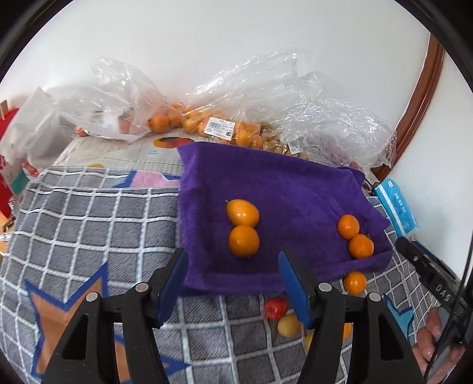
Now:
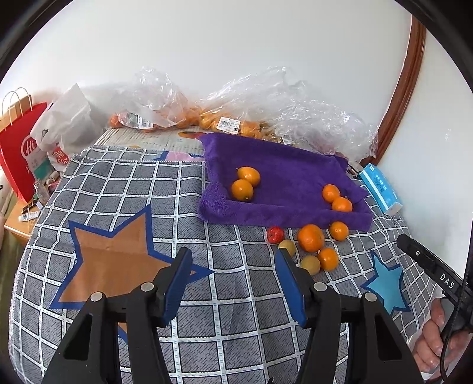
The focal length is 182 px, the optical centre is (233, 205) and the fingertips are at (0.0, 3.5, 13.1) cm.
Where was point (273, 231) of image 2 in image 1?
[273, 307]
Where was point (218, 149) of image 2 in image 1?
[199, 173]
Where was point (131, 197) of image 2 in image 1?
[86, 250]
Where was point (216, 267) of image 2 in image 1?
[195, 358]
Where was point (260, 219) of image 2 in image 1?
[256, 289]
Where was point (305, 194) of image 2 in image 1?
[317, 229]
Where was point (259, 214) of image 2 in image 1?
[255, 285]
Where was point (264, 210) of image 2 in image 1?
[263, 281]
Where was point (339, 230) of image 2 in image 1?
[356, 282]
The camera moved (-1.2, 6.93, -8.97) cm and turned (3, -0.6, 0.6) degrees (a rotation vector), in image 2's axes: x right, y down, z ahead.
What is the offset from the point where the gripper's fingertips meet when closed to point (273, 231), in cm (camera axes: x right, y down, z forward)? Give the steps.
Same point in image 1: (273, 307)
Lens distortion: too large to triangulate
Depth ~ 23.3 cm
Right of the camera ~ 5.3 cm
Down from the camera ~ 3.5 cm
From the fingertips = (right, down, depth) - fingertips = (5.3, 3.5, 23.3) - (0.0, 3.5, 13.1) = (5.3, 0.0, 10.2) cm
Between the fingers? no
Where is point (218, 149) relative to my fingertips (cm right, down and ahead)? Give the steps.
Same point in image 1: (199, 173)
Lens distortion: small
Without the rotation = (199, 173) rotated by (-3, 0.6, -0.6) degrees = (201, 183)
Parallax in y = 183 - 149 = 34 px
Pixels from centre = 183 - 205 = -22 px
Depth = (focal length * move down - pixels from centre * move ahead) / parallax = (182 * 6.93 - (-22) * (-8.97)) / 34 = (1261.26 - 197.34) / 34 = 1063.92 / 34 = 31.3 cm
Right of the camera ~ -2.6 cm
Down from the camera ~ -9.8 cm
From the fingertips = (right, down, depth) - fingertips = (-2.6, -9.8, 31.3) - (0.0, 3.5, 13.1) = (-2.6, -13.3, 18.2) cm
Between the fingers? no
